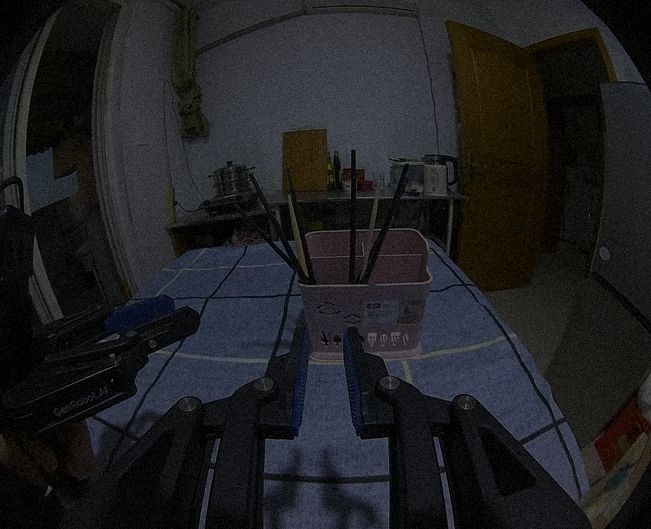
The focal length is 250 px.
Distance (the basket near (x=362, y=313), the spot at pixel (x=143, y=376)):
0.32 meters
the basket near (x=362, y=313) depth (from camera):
0.27 meters
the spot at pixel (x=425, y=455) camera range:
0.05 meters
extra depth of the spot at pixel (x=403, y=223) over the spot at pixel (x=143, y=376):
1.31 meters
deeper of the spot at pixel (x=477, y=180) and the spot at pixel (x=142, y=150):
the spot at pixel (x=477, y=180)
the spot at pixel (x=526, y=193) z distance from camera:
1.25 meters
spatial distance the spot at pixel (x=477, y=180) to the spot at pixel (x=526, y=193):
0.47 meters
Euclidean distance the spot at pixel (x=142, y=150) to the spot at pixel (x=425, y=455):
1.64 meters
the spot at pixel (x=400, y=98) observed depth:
1.37 meters
